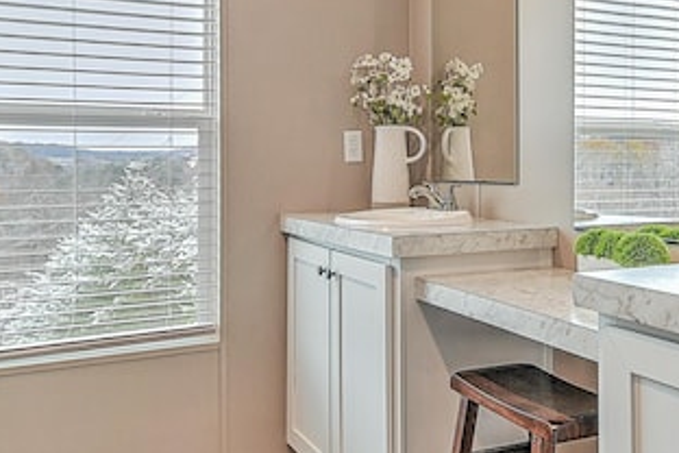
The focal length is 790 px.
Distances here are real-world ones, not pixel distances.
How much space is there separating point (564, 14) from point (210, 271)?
1507mm

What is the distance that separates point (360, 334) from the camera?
90.8 inches

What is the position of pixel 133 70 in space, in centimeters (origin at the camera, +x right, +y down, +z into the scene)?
(-67, -52, 275)

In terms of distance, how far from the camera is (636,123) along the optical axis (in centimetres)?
196

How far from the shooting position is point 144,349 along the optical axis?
9.26 feet

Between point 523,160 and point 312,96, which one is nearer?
point 523,160

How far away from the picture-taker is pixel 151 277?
9.30 ft

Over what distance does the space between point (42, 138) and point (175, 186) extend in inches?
17.0

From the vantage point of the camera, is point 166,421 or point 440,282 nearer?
point 440,282

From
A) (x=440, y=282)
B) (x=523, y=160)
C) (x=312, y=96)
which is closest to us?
(x=440, y=282)

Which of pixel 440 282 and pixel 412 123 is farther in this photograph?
pixel 412 123

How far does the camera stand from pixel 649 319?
1.17 metres

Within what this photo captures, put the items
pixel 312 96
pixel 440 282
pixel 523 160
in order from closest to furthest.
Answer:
pixel 440 282, pixel 523 160, pixel 312 96

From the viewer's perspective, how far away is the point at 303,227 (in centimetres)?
272

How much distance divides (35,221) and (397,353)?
1.28m

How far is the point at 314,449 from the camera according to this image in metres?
2.71

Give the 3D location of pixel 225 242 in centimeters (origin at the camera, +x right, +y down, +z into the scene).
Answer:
(-39, 5, 289)

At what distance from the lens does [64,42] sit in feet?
8.74

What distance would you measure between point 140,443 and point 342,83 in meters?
1.43

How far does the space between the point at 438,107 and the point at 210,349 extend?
1.17 m

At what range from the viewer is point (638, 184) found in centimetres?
197

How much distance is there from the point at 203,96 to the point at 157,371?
0.94 metres

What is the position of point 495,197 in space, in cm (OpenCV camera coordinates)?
(52, -10, 262)
